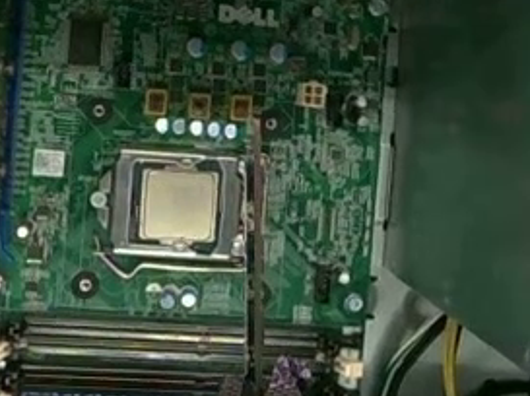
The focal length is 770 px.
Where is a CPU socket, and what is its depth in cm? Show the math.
Pixel: (175, 198)
Endpoints: (112, 204), (242, 209)
Size in the image = √((242 − 112)² + (209 − 204)²) = 130 px
Real size ≈ 5.6 cm
Distance = focal length × real size ÷ size in the image = 770 × 5.6 ÷ 130 = 33.2 cm
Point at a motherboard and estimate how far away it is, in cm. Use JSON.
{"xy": [45, 119], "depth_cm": 33.0}
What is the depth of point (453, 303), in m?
0.27
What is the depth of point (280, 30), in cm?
33.9
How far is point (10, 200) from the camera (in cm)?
32.7
